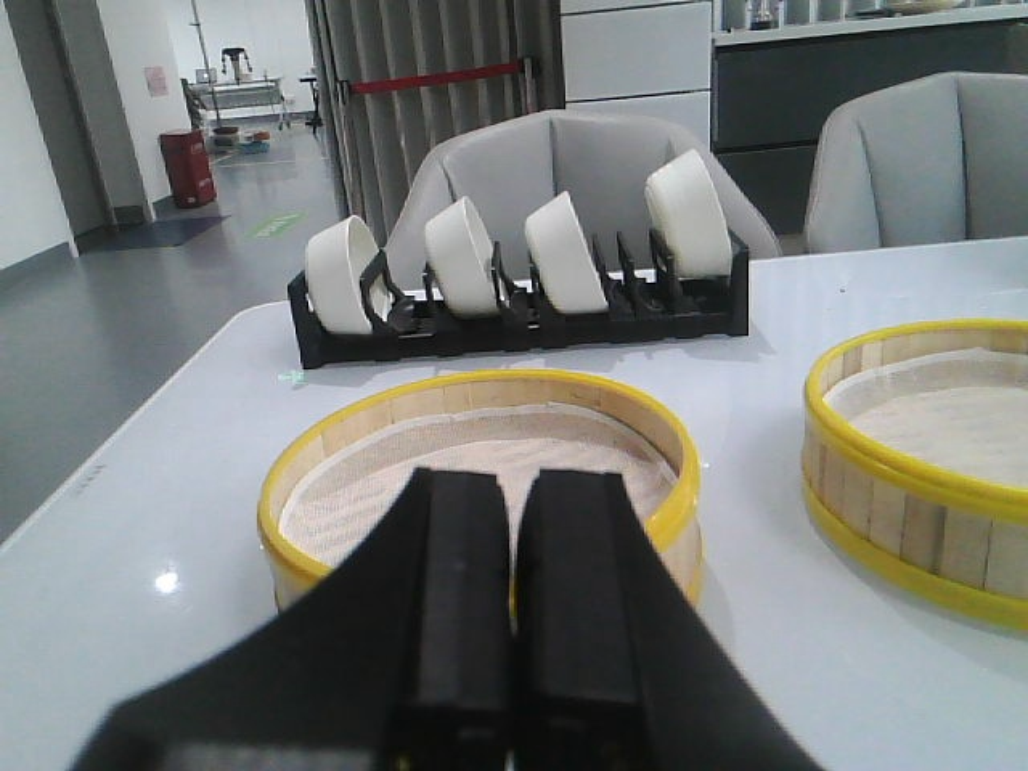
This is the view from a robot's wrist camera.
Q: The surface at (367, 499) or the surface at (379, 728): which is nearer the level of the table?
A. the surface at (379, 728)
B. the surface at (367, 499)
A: B
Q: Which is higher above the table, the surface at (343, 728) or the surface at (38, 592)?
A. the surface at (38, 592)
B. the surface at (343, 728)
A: B
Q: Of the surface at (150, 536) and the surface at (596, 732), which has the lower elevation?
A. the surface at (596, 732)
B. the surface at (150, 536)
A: B
